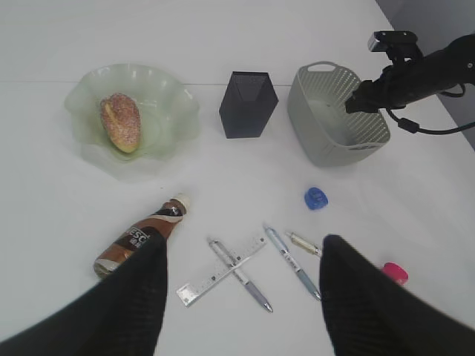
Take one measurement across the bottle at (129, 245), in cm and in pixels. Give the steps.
Physical size: about 16.0 cm
Edge pixels: (94, 270), (188, 205)
Size in pixels = sqrt((188 - 94)^2 + (270 - 205)^2) = 114 px
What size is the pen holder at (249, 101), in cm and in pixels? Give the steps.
Physical size: about 12.5 cm
Edge pixels: (248, 72), (248, 137)
Size in pixels = 137 - 72 = 65 px
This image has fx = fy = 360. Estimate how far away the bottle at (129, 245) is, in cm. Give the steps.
Depth = focal length * physical size / size in pixels = 360 * 16.0 / 114 = 50.5 cm
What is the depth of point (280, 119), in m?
0.77
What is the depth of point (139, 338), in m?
0.09
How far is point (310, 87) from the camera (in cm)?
80.6
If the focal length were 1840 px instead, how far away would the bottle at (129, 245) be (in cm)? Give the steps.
Depth = focal length * physical size / size in pixels = 1840 * 16.0 / 114 = 258.2 cm
